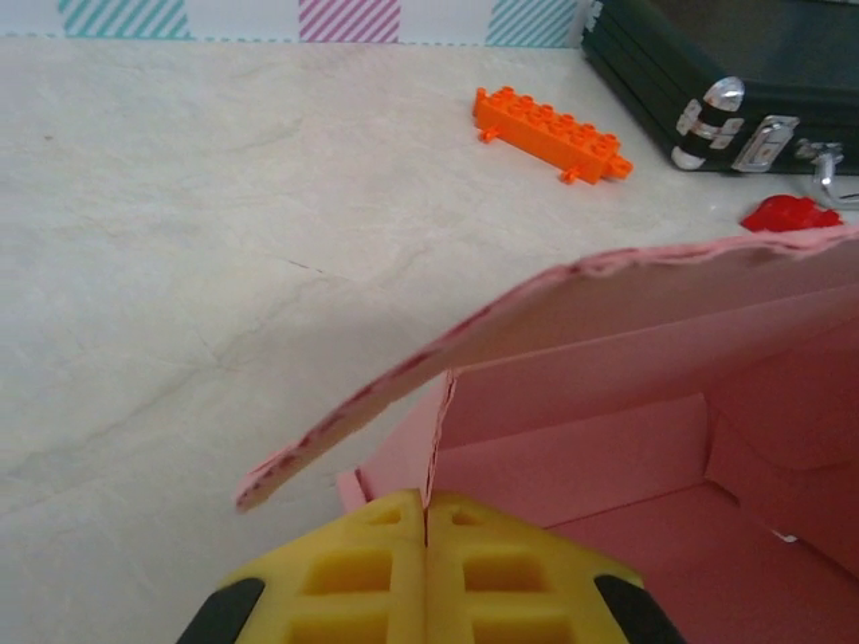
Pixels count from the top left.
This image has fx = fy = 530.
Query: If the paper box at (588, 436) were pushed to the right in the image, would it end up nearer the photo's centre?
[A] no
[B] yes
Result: A
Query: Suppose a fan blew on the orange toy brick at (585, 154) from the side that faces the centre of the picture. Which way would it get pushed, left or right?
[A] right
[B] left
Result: A
